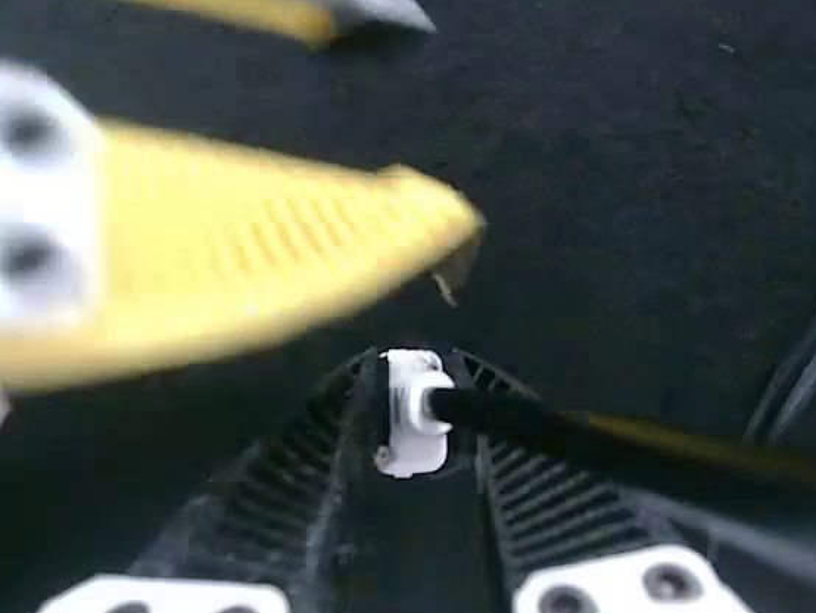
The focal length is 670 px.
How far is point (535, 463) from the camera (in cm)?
9.9
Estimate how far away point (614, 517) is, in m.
0.088
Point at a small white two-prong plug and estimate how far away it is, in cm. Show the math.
Position in the image: (410, 423)
Edges: (409, 476), (422, 350)
Apparent size = √((422 - 409)² + (476 - 350)²) = 127 px
Actual size ≈ 2.3 cm
Distance from the camera = focal length × actual size / apparent size = 670 × 2.3 / 127 = 12.1 cm
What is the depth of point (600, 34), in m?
0.207
